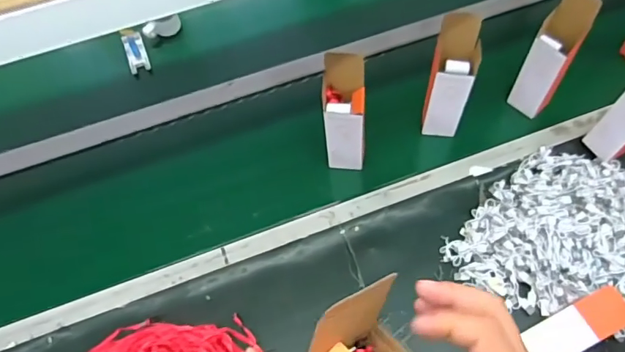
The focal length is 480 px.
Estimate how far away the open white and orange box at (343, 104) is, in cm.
81.7
